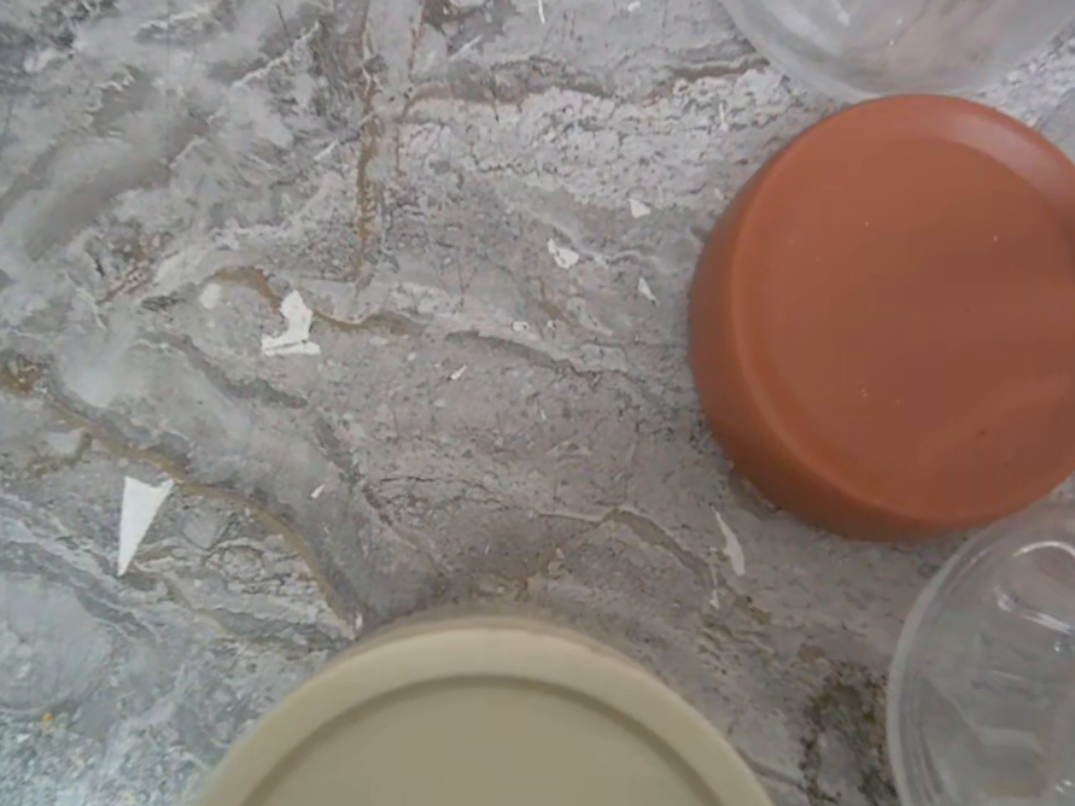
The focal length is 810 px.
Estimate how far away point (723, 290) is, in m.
0.161
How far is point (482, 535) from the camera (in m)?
0.173
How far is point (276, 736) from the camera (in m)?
0.093
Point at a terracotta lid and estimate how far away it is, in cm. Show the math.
Pixel: (910, 302)
Opposite edges: (854, 107), (965, 526)
Size in pixels = sqrt((965 - 854)^2 + (526 - 107)^2) = 433 px
Physical size: about 8.1 cm
Distance from the camera = focal length * physical size / size in pixels = 810 * 8.1 / 433 = 15.2 cm
